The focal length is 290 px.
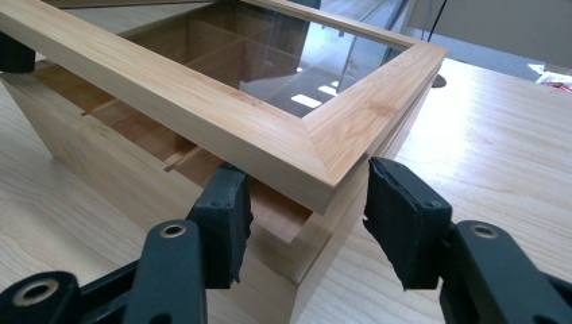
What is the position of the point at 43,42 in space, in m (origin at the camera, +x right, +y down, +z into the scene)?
(-0.113, -0.056, 0.137)

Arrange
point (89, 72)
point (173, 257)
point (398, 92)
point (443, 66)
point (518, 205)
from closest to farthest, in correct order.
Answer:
1. point (173, 257)
2. point (89, 72)
3. point (398, 92)
4. point (518, 205)
5. point (443, 66)

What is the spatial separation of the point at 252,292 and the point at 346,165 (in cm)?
7.5

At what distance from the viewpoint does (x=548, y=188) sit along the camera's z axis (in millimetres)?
253

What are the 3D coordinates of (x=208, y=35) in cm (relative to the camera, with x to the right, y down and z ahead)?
(-7.2, -11.7, 27.2)

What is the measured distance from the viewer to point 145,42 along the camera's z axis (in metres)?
0.247

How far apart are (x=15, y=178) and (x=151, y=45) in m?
0.148

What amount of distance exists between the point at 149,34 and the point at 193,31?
0.045m

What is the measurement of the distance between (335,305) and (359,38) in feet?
0.708

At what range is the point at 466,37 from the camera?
4.440ft

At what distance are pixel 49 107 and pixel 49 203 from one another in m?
0.080

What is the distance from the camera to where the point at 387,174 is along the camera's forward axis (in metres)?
0.087

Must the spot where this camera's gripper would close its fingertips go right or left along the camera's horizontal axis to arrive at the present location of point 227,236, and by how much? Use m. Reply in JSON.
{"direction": "left", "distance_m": 0.023}

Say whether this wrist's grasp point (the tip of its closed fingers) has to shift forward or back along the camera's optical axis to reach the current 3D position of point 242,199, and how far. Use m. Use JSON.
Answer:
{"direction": "back", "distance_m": 0.030}

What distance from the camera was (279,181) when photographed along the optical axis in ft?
0.279

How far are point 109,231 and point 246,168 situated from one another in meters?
0.155

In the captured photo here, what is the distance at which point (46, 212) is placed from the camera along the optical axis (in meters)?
0.201

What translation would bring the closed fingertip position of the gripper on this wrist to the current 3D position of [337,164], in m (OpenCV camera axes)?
(0.006, -0.006, -0.028)

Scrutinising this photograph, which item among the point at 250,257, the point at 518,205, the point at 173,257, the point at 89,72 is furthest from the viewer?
the point at 518,205

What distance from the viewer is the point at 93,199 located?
0.694ft

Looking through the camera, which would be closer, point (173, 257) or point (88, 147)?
point (173, 257)

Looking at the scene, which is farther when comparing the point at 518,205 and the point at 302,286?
the point at 518,205

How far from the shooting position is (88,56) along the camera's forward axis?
0.383 feet

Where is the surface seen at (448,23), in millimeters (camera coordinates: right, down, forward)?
(756, -639, 1347)

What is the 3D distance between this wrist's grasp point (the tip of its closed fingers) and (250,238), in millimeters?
31

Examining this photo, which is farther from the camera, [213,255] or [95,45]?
[95,45]

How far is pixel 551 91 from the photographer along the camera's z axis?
38.2cm
